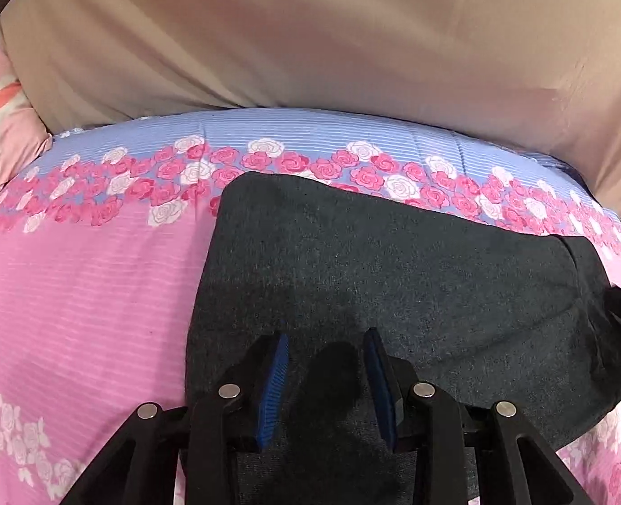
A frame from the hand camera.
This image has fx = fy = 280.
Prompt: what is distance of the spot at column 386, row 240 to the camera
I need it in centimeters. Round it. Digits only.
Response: 18

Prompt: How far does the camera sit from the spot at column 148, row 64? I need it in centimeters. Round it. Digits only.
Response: 24

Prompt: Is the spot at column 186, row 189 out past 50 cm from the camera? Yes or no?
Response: No.

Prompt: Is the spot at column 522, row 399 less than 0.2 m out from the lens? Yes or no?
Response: Yes.

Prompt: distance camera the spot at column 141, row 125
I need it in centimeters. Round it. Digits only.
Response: 31

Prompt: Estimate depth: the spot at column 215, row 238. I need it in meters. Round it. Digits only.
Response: 0.17

